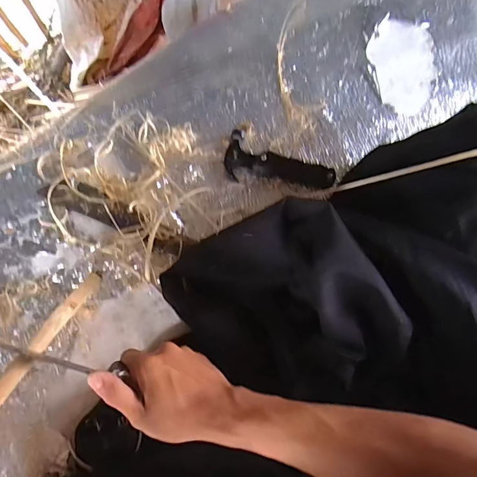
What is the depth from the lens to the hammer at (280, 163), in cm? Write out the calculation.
Opposite edges: (229, 142), (333, 185)
Physical size parallel to the image plane ~ 16.1 cm
Size in the image = sqrt((333 - 229)**2 + (185 - 142)**2) = 113 px
Focal length ~ 400 px
Distance from the camera = focal length * physical size / size in the image = 400 * 16.1 / 113 = 57.0 cm
